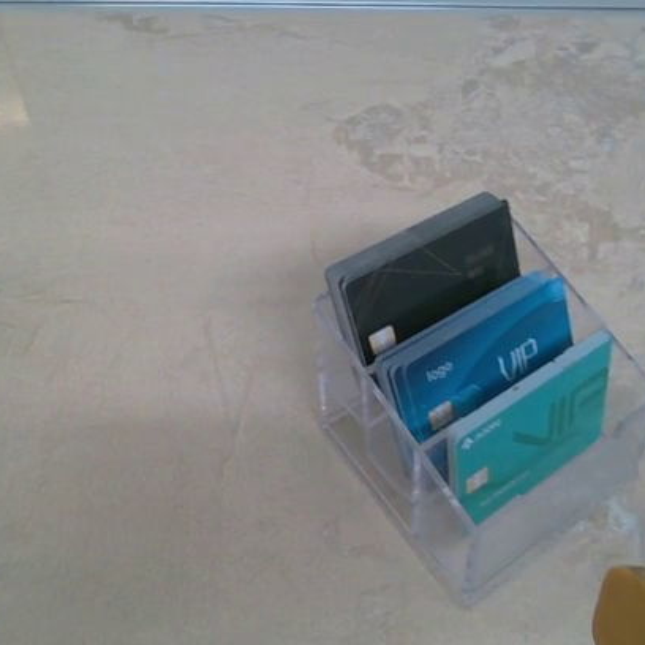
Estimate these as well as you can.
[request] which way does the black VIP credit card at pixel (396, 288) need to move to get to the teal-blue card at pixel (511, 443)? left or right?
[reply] right
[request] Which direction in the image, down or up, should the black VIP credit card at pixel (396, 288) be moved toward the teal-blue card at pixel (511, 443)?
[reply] down
